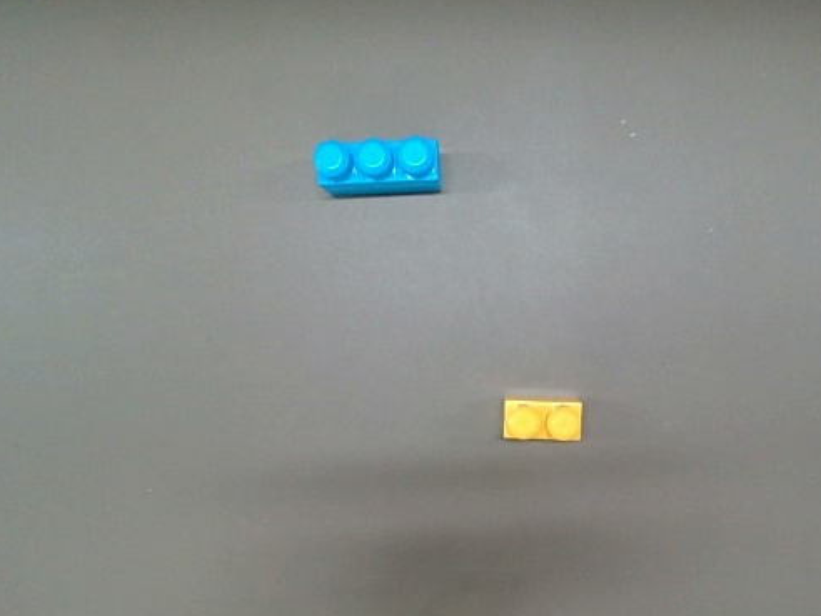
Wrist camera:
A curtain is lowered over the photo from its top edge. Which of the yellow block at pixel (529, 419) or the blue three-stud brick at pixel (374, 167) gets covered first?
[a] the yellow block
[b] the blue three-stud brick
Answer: [b] the blue three-stud brick
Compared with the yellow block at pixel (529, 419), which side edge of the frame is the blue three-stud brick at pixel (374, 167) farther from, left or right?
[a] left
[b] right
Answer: [b] right
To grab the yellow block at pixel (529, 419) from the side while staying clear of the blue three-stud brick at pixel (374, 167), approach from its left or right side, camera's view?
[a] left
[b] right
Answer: [b] right
